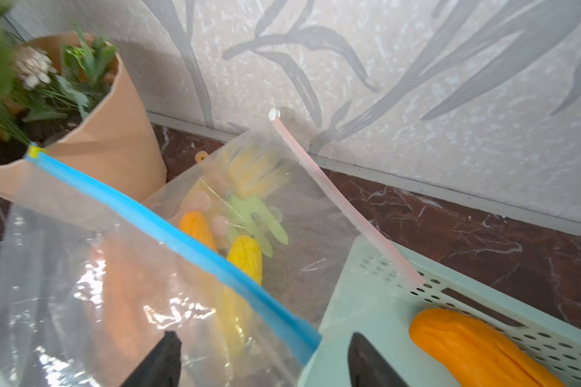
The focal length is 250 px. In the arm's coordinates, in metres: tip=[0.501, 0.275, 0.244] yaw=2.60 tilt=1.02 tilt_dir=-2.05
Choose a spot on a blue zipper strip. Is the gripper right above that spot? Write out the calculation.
Blue zipper strip: pixel (68, 174)
Where the gripper would land: (283, 359)
Offset right in the picture ≈ -0.142 m
Offset up in the picture ≈ 0.100 m
Picture right, in the arm's axes = (cos(yaw), sin(yaw)) = (cos(2.60), sin(2.60)) = (-0.857, 0.516)
Picture up, in the arm's axes = (-sin(yaw), cos(yaw)) = (-0.516, -0.857)
Move = offset right × picture right + offset up × picture up = -0.142 × (-0.857, 0.516) + 0.100 × (-0.516, -0.857) = (0.070, -0.159) m
Goal = tip + move = (0.501, 0.275) + (0.070, -0.159) = (0.571, 0.116) m
Length of the move = √(0.070² + (-0.159)²) = 0.174 m
Lined up (within 0.02 m)? 0.174 ≥ 0.02, so no
